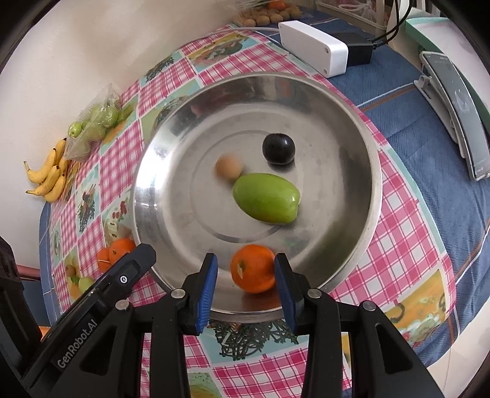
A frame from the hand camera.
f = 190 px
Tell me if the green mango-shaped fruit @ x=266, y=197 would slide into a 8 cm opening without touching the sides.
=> Yes
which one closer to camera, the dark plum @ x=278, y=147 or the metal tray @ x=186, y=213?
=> The dark plum
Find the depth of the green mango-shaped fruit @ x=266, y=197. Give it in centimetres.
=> About 12.8 cm
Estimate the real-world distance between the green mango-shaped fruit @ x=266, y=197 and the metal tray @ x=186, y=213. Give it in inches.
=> About 3.7 in
